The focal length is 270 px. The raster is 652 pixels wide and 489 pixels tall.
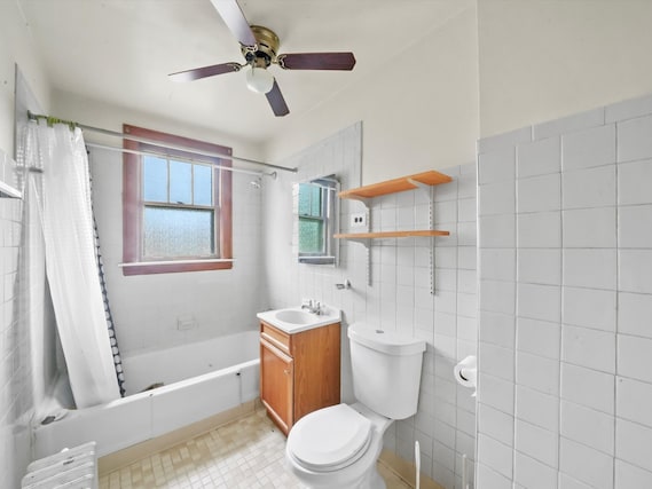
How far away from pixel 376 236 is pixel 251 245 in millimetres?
1791

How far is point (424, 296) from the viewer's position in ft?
4.80

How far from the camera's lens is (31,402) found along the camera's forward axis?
53.3 inches

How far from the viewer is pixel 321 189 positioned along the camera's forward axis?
6.92 feet

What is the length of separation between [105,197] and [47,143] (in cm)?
77

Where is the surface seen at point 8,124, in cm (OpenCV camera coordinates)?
(-138, -52, 113)

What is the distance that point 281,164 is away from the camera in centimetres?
263

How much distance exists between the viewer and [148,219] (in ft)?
7.86

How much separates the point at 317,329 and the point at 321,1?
179 cm

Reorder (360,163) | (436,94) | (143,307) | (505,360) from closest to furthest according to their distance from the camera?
(505,360), (436,94), (360,163), (143,307)

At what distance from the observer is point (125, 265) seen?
7.23ft

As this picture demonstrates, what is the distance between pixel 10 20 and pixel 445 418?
2.73 metres

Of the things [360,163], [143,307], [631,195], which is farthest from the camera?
[143,307]

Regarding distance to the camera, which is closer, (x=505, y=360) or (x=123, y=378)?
(x=505, y=360)

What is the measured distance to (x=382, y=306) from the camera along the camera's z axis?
5.51 ft

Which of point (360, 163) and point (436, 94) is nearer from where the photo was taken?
point (436, 94)

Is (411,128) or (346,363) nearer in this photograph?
(411,128)

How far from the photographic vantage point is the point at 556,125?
2.82ft

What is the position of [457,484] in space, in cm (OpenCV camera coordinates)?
(64, 117, 132)

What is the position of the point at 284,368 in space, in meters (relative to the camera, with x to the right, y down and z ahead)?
(-0.27, 0.81, 1.74)

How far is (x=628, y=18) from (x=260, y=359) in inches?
93.3

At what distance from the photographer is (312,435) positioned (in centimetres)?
129

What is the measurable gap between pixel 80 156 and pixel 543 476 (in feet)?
8.58
